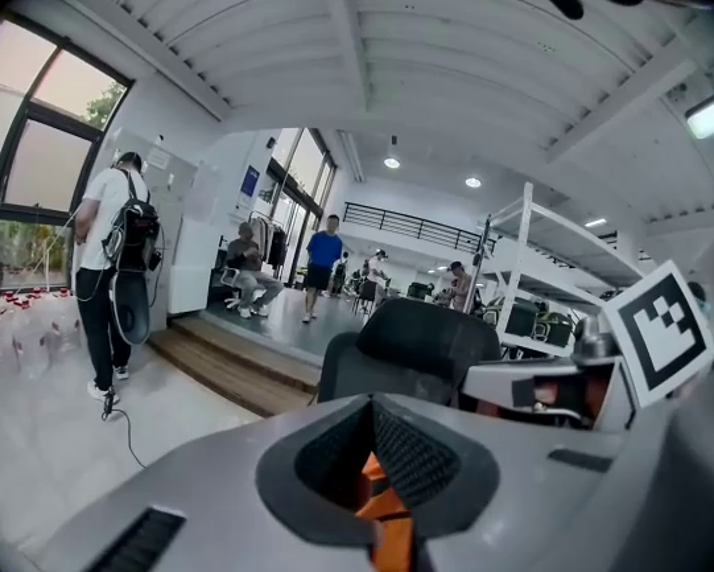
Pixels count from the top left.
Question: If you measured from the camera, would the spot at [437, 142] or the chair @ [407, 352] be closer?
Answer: the chair @ [407, 352]

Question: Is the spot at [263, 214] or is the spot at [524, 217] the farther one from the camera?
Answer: the spot at [263, 214]

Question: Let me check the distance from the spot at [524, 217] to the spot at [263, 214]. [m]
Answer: 4.10 metres

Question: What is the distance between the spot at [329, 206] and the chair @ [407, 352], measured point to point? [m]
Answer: 6.52 metres

